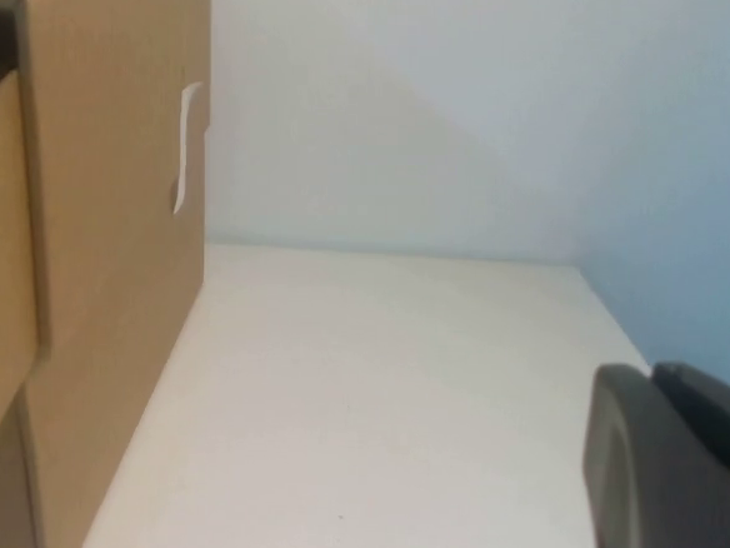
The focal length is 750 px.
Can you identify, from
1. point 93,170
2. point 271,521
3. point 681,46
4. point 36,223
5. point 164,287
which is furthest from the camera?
point 681,46

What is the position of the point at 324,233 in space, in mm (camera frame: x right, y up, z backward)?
(-42, 42, -782)

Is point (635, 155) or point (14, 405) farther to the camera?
point (635, 155)

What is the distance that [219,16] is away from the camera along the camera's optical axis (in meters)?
0.662

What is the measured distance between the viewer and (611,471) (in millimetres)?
105

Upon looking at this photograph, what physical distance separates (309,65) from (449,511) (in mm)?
417

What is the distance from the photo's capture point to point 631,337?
2.774 feet

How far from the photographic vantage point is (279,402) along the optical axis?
1.774 feet

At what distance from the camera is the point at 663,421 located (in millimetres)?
92

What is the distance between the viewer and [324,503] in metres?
0.453

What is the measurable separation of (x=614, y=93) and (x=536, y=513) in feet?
1.394

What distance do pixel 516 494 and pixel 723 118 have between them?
45.7 cm

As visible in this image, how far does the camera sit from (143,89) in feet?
1.310

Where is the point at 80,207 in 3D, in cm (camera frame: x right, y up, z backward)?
(-12.2, 2.9, -32.6)

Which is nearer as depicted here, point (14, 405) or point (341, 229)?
point (14, 405)

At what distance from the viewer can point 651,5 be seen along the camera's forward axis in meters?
0.676

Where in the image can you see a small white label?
[184, 143]

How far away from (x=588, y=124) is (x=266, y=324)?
364mm
